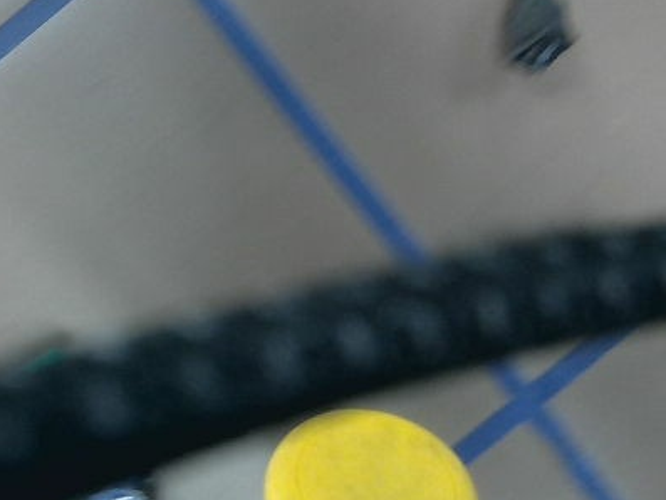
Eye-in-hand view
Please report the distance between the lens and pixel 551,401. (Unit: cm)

It's 30.0 centimeters away.

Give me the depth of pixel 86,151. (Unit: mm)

The camera is 294 millimeters from pixel 86,151.

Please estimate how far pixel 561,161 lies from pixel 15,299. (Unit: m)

About 0.214 meters apart.

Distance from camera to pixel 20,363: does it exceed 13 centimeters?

yes

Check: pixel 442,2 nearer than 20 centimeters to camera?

no

